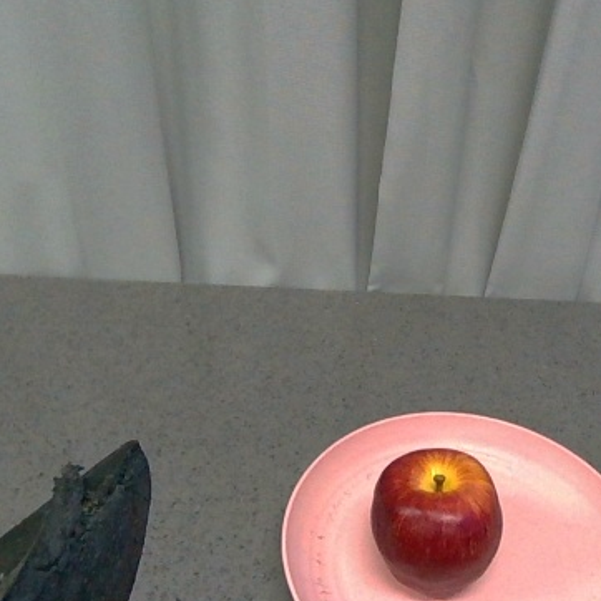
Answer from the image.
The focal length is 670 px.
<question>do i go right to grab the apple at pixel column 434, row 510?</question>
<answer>yes</answer>
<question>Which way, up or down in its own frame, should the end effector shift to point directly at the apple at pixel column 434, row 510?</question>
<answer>down</answer>
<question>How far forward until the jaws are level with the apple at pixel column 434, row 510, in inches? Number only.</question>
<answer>7.5</answer>
